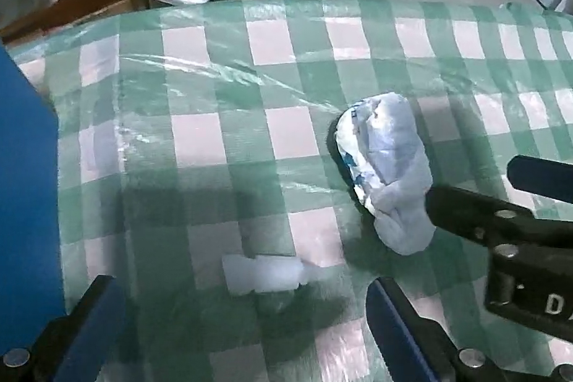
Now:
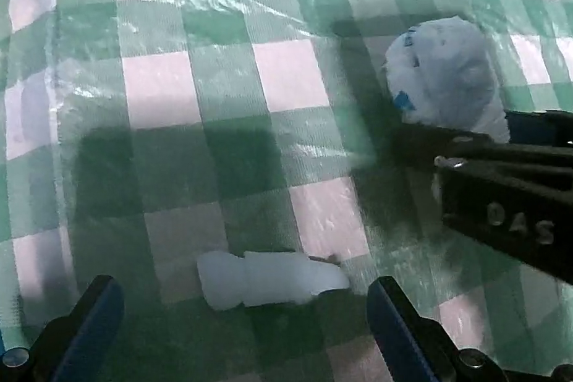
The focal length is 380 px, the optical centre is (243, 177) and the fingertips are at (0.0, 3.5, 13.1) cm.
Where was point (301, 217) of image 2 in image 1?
[296, 233]
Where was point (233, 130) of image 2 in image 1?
[250, 171]
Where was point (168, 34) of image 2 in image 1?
[204, 99]
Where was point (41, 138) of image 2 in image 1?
[111, 169]
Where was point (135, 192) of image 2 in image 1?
[179, 210]
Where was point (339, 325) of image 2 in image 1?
[323, 311]
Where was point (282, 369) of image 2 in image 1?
[279, 342]
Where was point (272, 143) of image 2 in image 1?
[277, 181]
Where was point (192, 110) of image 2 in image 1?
[221, 155]
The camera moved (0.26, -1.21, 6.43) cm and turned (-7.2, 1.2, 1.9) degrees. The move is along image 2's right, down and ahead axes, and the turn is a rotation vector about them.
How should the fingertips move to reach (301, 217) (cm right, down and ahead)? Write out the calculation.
Same point in image 1: (296, 233)
Lens distortion: small
With the camera's turn undone = (296, 233) rotated by (7.2, -1.2, -1.9) degrees = (288, 183)
Disparity in y = 183 - 217 = -34 px
Pixels from centre = 183 - 177 = 6 px
Depth = (focal length * move down - pixels from centre * move ahead) / disparity = (380 * (-1.21) - 6 * 6.43) / (-34) = (-459.8 - 38.58) / (-34) = -498.38 / (-34) = 14.7 cm
Right of the camera = (x - centre x) * depth / focal length = (301 - 243) * 14.7 / 380 = 2.2 cm
Down from the camera = (y - centre y) * depth / focal length = (217 - 177) * 14.7 / 380 = 1.5 cm
From the fingertips = (right, down, depth) - fingertips = (2.2, 1.5, 14.7) - (0.0, 3.5, 13.1) = (2.2, -2.0, 1.6) cm
Is that point where the fingertips would close? no
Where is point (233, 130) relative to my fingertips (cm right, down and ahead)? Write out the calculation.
Same point in image 1: (250, 171)
Lens distortion: small
With the camera's turn undone = (250, 171) rotated by (7.2, -1.2, -1.9) degrees = (241, 123)
Disparity in x = 241 - 233 = 8 px, too small to triangulate
Depth by eye ≈ 15.8 cm
Right of the camera = (x - centre x) * depth / focal length = (233 - 243) * 15.8 / 380 = -0.4 cm
Down from the camera = (y - centre y) * depth / focal length = (130 - 177) * 15.8 / 380 = -2.0 cm
From the fingertips = (right, down, depth) - fingertips = (-0.4, -2.0, 15.8) - (0.0, 3.5, 13.1) = (-0.4, -5.5, 2.7) cm
Is that point where the fingertips would close? no
